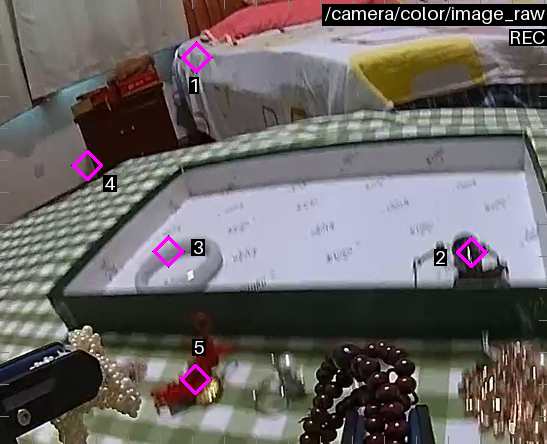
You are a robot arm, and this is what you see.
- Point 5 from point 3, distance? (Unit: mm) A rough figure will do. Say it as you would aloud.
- One hundred fifty-eight millimetres
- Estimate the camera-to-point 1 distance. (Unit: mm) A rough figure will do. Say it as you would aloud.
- One thousand nine hundred millimetres
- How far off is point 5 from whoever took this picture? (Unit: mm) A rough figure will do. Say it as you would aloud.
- Two hundred twenty-four millimetres
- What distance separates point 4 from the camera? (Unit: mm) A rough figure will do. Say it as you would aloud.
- Two thousand five hundred fifty millimetres
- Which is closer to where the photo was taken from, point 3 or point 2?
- Point 2
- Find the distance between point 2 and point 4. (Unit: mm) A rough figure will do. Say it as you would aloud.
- Two thousand six hundred twenty-three millimetres
